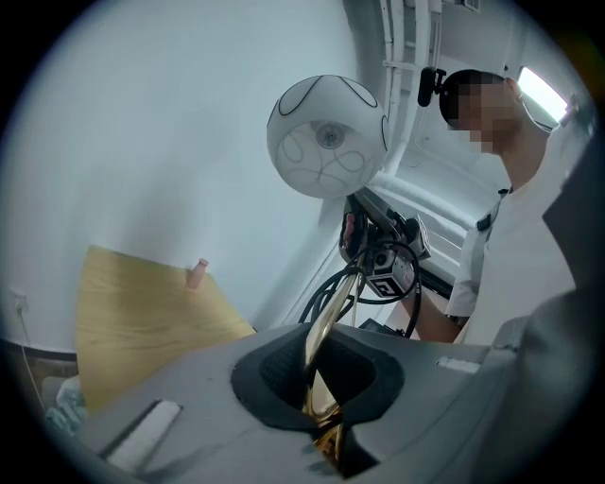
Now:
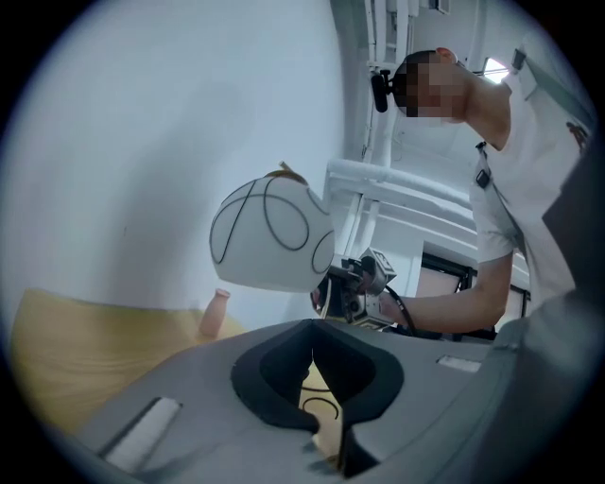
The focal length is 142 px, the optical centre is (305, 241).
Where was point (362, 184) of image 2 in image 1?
hidden
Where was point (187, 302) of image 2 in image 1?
[185, 264]
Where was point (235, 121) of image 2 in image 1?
[223, 143]
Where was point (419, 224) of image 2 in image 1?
hidden
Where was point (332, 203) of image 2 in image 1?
[335, 202]
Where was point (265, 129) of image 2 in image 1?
[252, 144]
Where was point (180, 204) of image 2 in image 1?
[183, 204]
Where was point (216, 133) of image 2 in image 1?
[208, 155]
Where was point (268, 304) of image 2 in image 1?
[253, 281]
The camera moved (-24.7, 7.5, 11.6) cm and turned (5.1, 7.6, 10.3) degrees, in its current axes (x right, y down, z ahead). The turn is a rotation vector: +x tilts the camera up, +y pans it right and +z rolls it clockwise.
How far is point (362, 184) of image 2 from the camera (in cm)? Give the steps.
In image 1: hidden, so can't triangulate
Estimated depth ≈ 127.2 cm
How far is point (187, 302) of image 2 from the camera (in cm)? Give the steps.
In image 1: (185, 264)
Lens distortion: too large to triangulate
Estimated depth ≈ 35.8 cm
